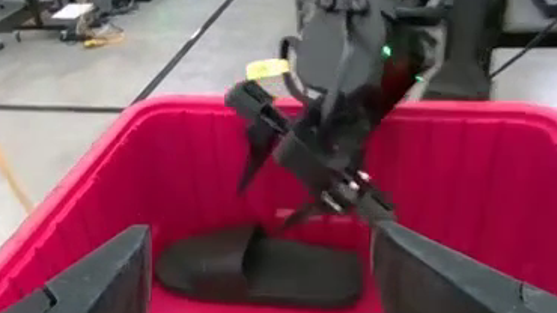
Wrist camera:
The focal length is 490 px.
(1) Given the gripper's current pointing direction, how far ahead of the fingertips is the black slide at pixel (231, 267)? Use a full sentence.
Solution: Along the tool axis, the black slide at pixel (231, 267) sits beyond the tool tip by 36.4 centimetres.
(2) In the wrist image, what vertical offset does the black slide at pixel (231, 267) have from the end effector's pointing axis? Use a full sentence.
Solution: In the gripper frame, the vertical correction needed to align with the black slide at pixel (231, 267) is 24.4 centimetres down.
